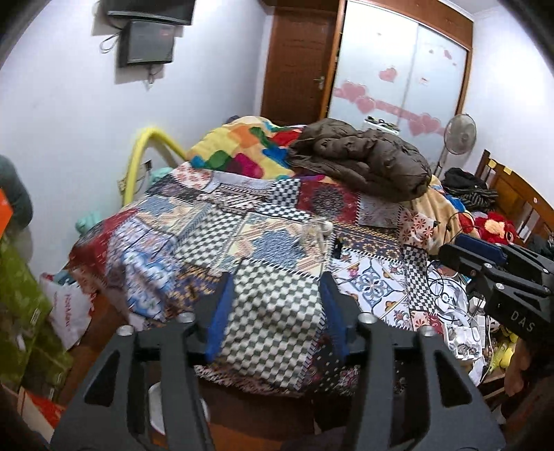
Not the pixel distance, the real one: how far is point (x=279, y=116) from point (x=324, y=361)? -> 3023mm.
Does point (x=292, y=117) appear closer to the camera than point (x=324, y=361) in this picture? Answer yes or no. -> No.
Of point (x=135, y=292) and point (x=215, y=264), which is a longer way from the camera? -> Point (x=215, y=264).
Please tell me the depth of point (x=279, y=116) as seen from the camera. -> 2772mm.
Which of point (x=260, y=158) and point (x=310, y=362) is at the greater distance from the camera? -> Point (x=260, y=158).
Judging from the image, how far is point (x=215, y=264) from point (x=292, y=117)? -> 2813mm.
